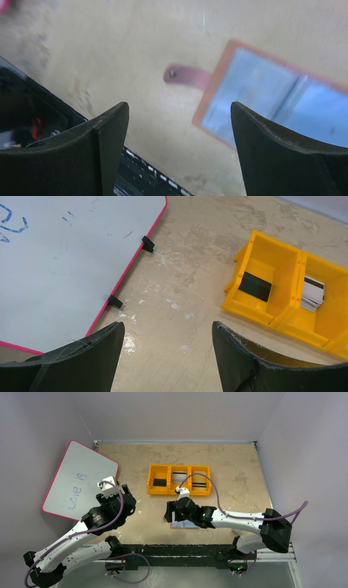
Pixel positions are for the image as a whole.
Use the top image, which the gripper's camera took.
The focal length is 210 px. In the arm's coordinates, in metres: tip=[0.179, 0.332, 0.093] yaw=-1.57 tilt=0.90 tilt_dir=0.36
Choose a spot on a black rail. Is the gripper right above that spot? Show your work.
Black rail: pixel (19, 110)
Going straight down, the gripper lands at: (212, 93)
Error right in the image ~ -0.302 m
Error up in the image ~ -0.036 m
Image right, in the arm's axes = (cos(yaw), sin(yaw)) = (cos(-1.57), sin(-1.57)) = (0.001, -1.000)
Image up, in the arm's axes = (-sin(yaw), cos(yaw)) = (1.000, 0.001)
Move = error right * image right + error up * image up = -0.302 * (0.001, -1.000) + (-0.036) * (1.000, 0.001) = (-0.036, 0.302) m
Goal = tip + move = (0.179, 0.332) + (-0.036, 0.302) = (0.143, 0.634) m
Length of the move = sqrt((-0.036)**2 + 0.302**2) = 0.304 m
Lined up (within 0.02 m)? 0.304 >= 0.02, so no
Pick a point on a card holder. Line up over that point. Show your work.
Card holder: pixel (290, 98)
Going straight down, the gripper lands at: (212, 93)
Error right in the image ~ 0.077 m
Error up in the image ~ -0.001 m
Image right, in the arm's axes = (cos(yaw), sin(yaw)) = (cos(-1.57), sin(-1.57)) = (0.001, -1.000)
Image up, in the arm's axes = (-sin(yaw), cos(yaw)) = (1.000, 0.001)
Move = error right * image right + error up * image up = 0.077 * (0.001, -1.000) + (-0.001) * (1.000, 0.001) = (-0.001, -0.077) m
Goal = tip + move = (0.179, 0.332) + (-0.001, -0.077) = (0.178, 0.255) m
Length of the move = sqrt((-0.001)**2 + (-0.077)**2) = 0.077 m
Lined up before the move (within 0.02 m)? 0.077 >= 0.02, so no
